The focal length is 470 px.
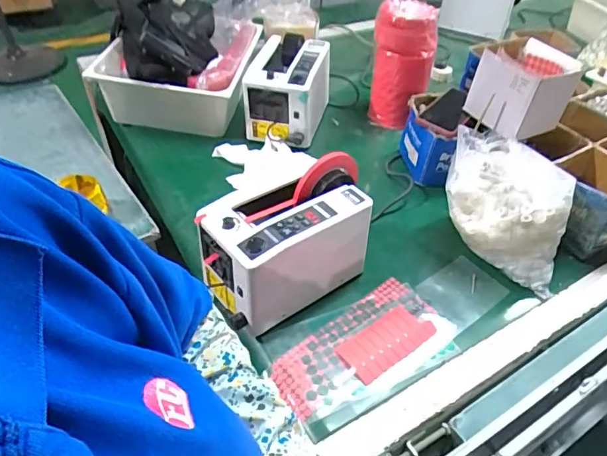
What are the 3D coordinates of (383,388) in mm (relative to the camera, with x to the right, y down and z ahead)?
(104, 208, 607)

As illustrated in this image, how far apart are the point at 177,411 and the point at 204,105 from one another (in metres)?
0.818

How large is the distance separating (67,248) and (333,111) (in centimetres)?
101.4

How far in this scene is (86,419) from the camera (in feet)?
0.646

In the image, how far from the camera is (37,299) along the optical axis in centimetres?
18.9

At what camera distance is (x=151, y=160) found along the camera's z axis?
1.039 metres

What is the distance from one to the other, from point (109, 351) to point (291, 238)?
369mm

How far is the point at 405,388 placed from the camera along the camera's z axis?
60.5 centimetres

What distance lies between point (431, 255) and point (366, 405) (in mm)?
320

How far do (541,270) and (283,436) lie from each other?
53.1cm

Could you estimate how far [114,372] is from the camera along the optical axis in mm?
230

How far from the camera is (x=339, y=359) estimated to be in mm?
641

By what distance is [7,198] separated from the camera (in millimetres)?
208

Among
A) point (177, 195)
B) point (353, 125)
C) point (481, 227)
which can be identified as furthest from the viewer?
point (353, 125)

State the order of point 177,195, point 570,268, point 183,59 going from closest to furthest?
point 570,268, point 177,195, point 183,59

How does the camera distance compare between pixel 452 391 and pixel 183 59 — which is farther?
pixel 183 59

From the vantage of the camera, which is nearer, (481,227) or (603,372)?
(603,372)

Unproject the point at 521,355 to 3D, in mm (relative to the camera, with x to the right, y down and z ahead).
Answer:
(302, 176, 632)

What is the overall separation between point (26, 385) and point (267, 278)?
42.2 centimetres

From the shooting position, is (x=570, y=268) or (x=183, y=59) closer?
(x=570, y=268)

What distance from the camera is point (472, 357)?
0.632 meters

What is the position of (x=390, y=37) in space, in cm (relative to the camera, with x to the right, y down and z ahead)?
(18.9, -41.4, 101.6)

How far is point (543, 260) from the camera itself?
2.278 ft
